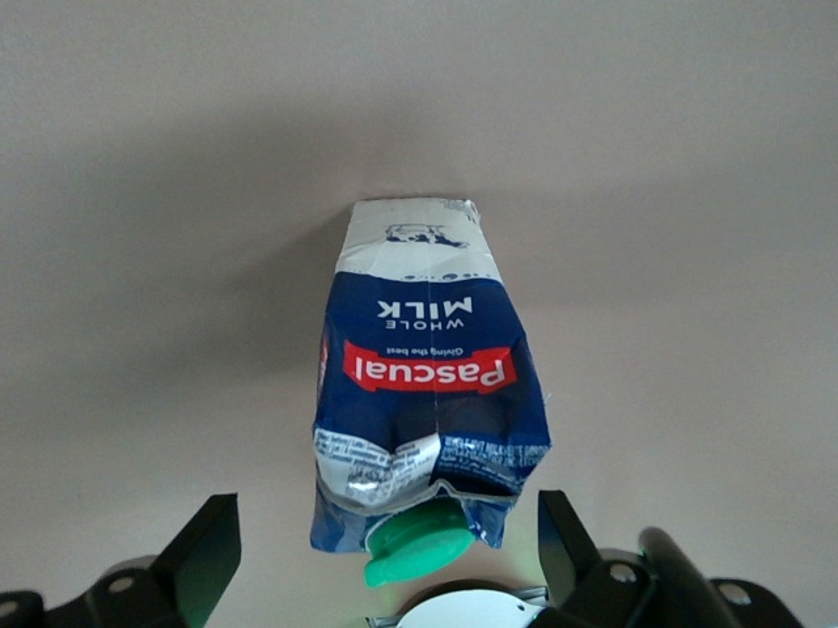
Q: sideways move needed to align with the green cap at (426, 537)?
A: 1.2 cm right
